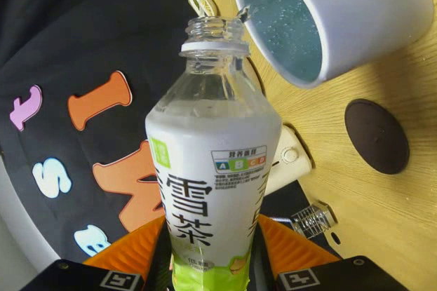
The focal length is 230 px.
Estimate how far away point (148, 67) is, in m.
0.824
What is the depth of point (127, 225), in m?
0.786
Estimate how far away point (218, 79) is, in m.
0.089
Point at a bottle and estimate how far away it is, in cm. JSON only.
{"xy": [212, 189], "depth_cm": 8.4}
